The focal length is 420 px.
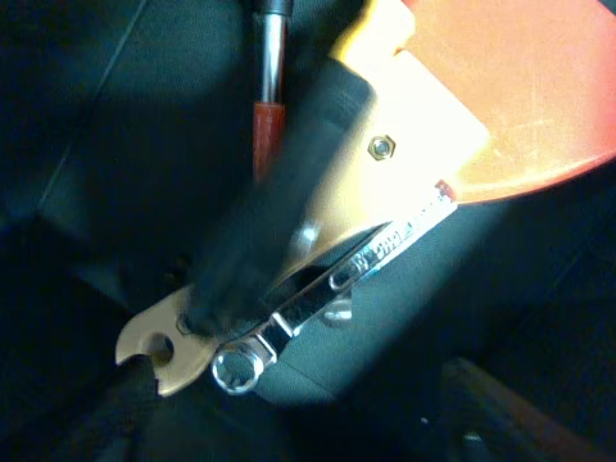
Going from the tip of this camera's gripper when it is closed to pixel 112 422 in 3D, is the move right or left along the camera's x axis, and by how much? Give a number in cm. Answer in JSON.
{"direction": "left", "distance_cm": 3.2}

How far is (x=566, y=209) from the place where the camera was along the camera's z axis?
0.473 feet

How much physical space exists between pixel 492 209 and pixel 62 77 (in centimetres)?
15.1

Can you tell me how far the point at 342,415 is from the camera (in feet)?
0.539

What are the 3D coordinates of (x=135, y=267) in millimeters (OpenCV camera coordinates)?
(-67, 14, 160)

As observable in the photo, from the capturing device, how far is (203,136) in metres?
0.149

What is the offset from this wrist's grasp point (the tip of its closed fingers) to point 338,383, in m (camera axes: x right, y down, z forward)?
(0.014, 0.026, 0.067)

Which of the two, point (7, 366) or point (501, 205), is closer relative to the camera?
point (7, 366)

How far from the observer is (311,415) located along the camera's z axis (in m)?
0.165

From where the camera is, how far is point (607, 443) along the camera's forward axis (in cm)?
10.0

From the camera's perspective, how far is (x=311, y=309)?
128 millimetres

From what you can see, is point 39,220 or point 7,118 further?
point 39,220

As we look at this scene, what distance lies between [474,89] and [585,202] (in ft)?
0.209

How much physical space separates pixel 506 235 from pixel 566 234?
20 millimetres

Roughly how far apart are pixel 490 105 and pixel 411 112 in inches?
0.91

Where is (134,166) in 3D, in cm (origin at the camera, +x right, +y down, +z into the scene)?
(-6.5, -2.4, 15.3)

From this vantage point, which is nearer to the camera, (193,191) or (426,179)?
(426,179)

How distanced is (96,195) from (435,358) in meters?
0.142

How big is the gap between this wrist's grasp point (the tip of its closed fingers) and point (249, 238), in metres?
0.036

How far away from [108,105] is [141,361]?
10.4cm

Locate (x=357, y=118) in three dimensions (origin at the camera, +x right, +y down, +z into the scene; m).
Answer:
(0.012, -0.027, 0.101)

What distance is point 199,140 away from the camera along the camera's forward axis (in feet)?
0.490

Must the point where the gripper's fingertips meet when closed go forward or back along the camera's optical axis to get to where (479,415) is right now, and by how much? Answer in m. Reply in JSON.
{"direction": "back", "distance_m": 0.018}

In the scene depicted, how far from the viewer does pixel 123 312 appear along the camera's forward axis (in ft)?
0.528

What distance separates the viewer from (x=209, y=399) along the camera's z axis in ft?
0.482
